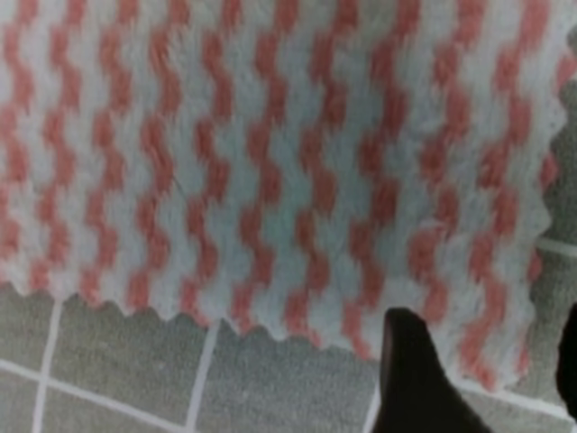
- Depth of the spot at (35,135) from the viewer? (Unit: centimetres)
= 16.0
- Any idea how far the spot at (323,302) is from the spot at (471,93)? (Unit: centimetres)
= 6.4
- So how far away from us is the spot at (132,158) in this picture? (Unit: centimetres)
= 15.4
- If I'm looking through this camera, how far away is the spot at (471,93)? (Unit: centimetres)
= 13.2
- I'd like the distance from the camera to the spot at (323,302). (Unit: centimetres)
= 14.7
- Report the depth value at the spot at (475,293). (Unit: centimetres)
= 13.8
- What's the z-distance of the spot at (549,222) from the camera? (Unit: centimetres)
= 13.3
